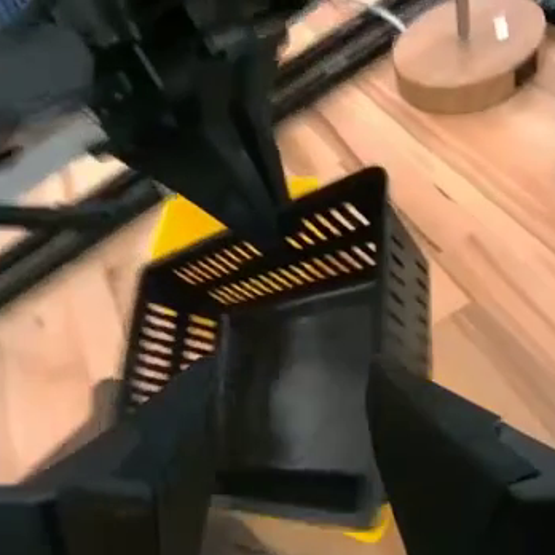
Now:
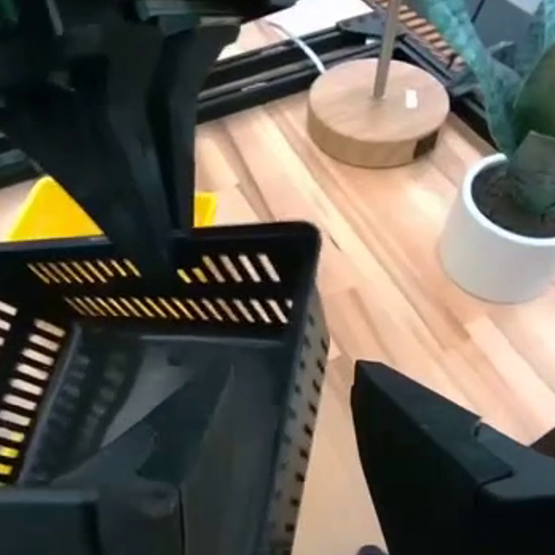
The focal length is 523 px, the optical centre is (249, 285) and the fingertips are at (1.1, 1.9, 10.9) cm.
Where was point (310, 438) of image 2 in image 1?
[428, 366]
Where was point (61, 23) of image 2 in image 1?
[160, 80]
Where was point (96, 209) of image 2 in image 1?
[214, 208]
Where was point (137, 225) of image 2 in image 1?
[247, 211]
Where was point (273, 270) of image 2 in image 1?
[361, 215]
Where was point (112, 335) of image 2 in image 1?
[253, 313]
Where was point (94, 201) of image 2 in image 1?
[212, 202]
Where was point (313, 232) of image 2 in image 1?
[381, 170]
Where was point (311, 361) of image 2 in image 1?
[410, 297]
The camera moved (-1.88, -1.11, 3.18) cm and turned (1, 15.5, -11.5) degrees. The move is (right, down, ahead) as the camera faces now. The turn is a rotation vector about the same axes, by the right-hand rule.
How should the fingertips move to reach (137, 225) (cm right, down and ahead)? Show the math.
Same point in image 1: (247, 211)
Lens distortion: small
Without the rotation = (247, 211) rotated by (-1, -15.5, 11.5) degrees = (118, 204)
Parallax in y = 204 - 225 = -21 px
Pixels from centre = 204 - 285 = -81 px
Depth = (focal length · move down - pixels from centre · move ahead) / parallax = (523 · (-1.11) - (-81) · 3.18) / (-21) = (-580.53 - (-257.58)) / (-21) = -322.95 / (-21) = 15.4 cm
Right of the camera = (x - centre x) · depth / focal length = (137 - 249) · 15.4 / 523 = -3.3 cm
Down from the camera = (y - centre y) · depth / focal length = (225 - 285) · 15.4 / 523 = -1.8 cm
Offset = (right, down, depth) - fingertips = (-3.3, -1.8, 15.4) - (1.1, 1.9, 10.9) = (-4.4, -3.7, 4.5) cm
Between the fingers? no
